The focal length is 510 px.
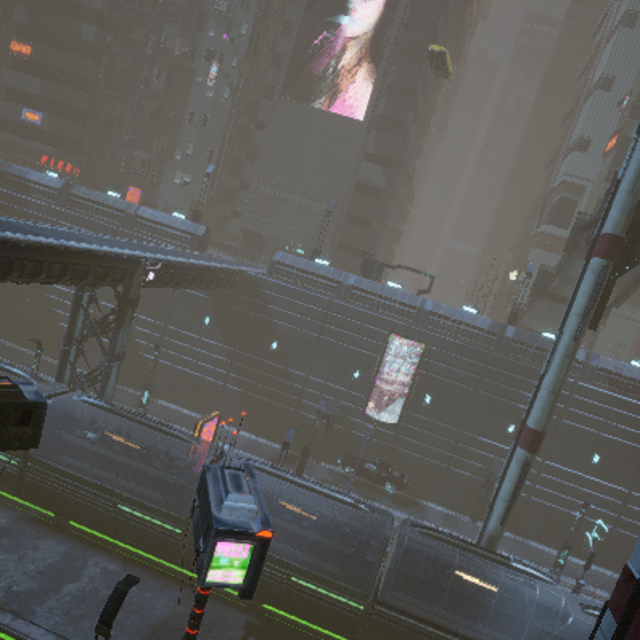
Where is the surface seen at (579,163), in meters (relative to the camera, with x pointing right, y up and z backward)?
(26.14, 15.54, -51.63)

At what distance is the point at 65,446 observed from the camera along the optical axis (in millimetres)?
25811

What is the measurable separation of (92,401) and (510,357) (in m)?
26.6

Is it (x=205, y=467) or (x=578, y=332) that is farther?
(x=578, y=332)

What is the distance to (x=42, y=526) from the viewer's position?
2385 centimetres

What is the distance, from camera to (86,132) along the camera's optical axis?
178 ft

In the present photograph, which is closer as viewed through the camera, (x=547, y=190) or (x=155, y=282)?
(x=155, y=282)

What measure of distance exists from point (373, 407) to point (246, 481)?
27525 millimetres

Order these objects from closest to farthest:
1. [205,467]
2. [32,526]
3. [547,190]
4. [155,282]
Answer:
[205,467] → [32,526] → [155,282] → [547,190]

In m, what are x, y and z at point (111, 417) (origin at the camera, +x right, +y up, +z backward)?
(-14.13, -6.77, -35.37)

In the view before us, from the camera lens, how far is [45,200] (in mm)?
44106

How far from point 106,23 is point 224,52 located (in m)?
11.9

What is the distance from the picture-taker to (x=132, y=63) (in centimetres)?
5235

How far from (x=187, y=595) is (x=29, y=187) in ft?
118

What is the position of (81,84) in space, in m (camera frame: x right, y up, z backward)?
(-23.05, 22.60, -52.67)

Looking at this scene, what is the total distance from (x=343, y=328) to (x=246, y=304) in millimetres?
7615

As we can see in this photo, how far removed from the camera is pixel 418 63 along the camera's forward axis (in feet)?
164

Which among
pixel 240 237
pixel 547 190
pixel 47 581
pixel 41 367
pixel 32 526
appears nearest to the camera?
pixel 47 581

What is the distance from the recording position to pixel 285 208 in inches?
1962

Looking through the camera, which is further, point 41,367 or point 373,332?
point 41,367

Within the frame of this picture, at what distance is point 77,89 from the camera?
52657 mm

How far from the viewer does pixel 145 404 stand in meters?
36.2

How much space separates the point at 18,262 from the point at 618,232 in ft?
76.6
